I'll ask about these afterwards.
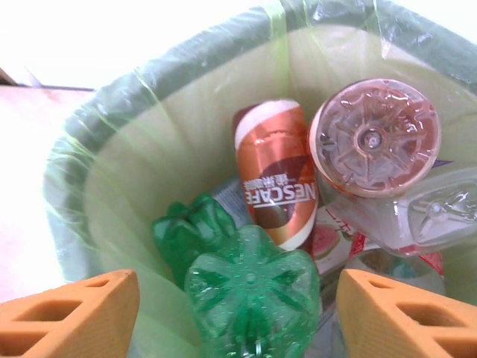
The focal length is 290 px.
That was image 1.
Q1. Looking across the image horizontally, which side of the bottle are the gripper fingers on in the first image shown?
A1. left

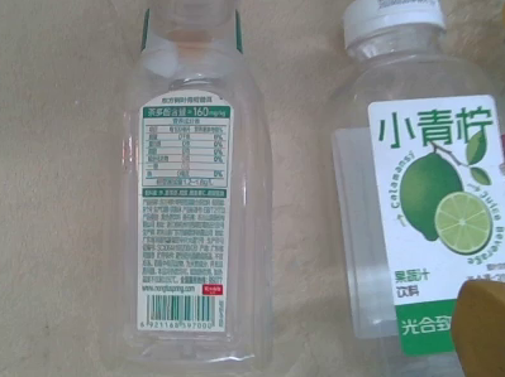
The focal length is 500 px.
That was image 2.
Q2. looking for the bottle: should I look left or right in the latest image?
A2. right

